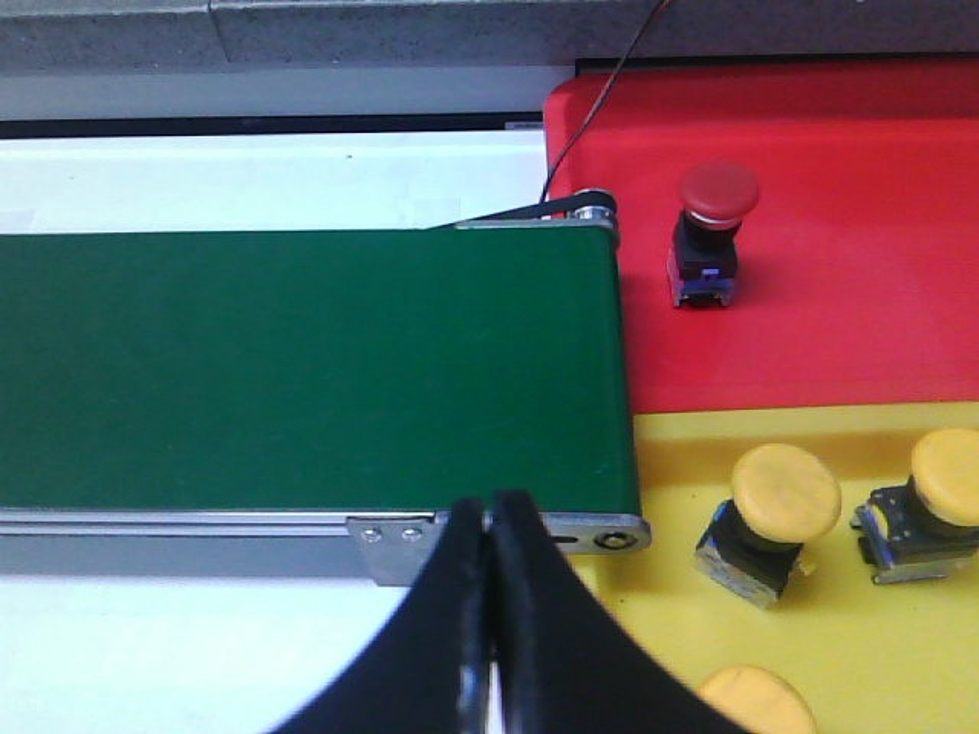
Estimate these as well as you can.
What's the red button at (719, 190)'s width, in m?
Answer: The red button at (719, 190) has a width of 0.036 m.
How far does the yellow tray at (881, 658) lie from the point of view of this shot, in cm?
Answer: The distance from the camera to the yellow tray at (881, 658) is 30.3 cm.
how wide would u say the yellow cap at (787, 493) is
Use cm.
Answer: Edge to edge, the yellow cap at (787, 493) spans 3.6 cm.
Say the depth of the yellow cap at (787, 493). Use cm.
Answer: Measured from the camera, the yellow cap at (787, 493) is 26.7 cm away.
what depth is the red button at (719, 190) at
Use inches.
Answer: From the viewpoint of this photo, the red button at (719, 190) is 14.1 in away.
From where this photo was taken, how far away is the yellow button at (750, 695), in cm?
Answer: Relative to the camera, the yellow button at (750, 695) sits at a depth of 23.2 cm.
